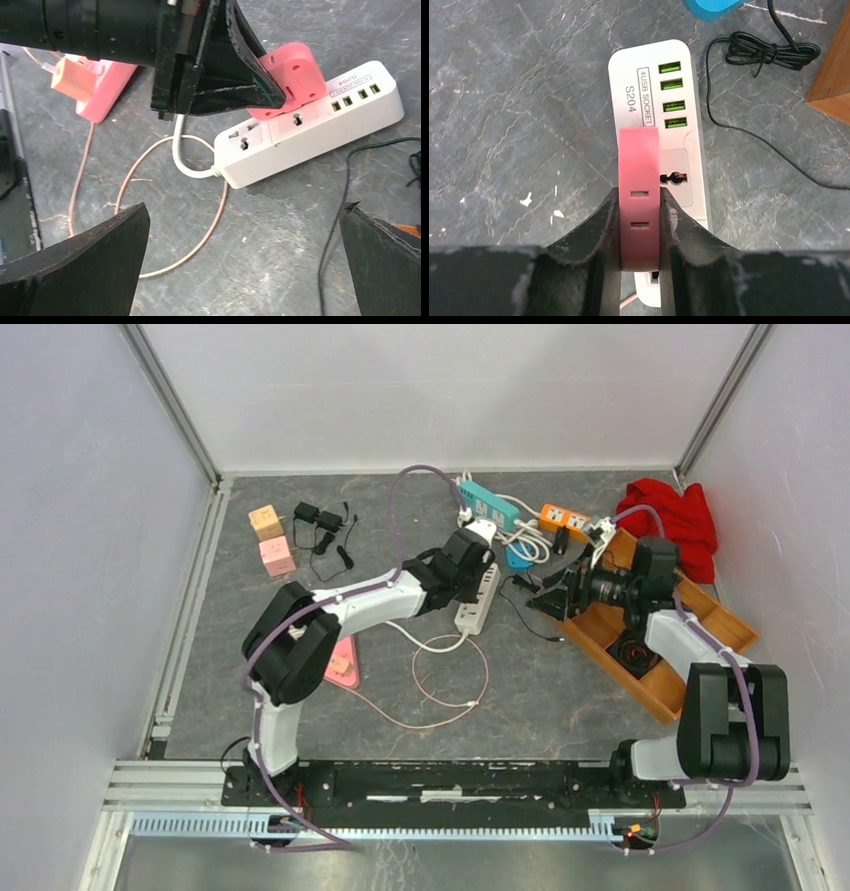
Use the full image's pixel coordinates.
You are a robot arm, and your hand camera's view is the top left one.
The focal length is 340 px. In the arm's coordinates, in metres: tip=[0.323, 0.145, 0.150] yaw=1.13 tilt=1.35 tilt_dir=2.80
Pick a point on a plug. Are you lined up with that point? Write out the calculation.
Plug: pixel (293, 73)
Spot straight below the gripper: (320, 265)
Offset right in the image: about 0.010 m, after correcting for the viewing angle (in raw pixels, the point is left of the landing spot)
Offset up in the image: about 0.123 m
Image right, in the arm's axes = (cos(yaw), sin(yaw)) = (cos(1.13), sin(1.13)) = (0.427, 0.904)
Image up, in the arm's axes = (-sin(yaw), cos(yaw)) = (-0.904, 0.427)
Move = offset right * image right + offset up * image up = 0.010 * (0.427, 0.904) + 0.123 * (-0.904, 0.427) = (-0.107, 0.062) m
Goal = tip + move = (0.323, 0.145) + (-0.107, 0.062) = (0.216, 0.207) m
Length of the move = sqrt((-0.107)^2 + 0.062^2) = 0.124 m
Lined up (within 0.02 m)? 0.124 >= 0.02, so no
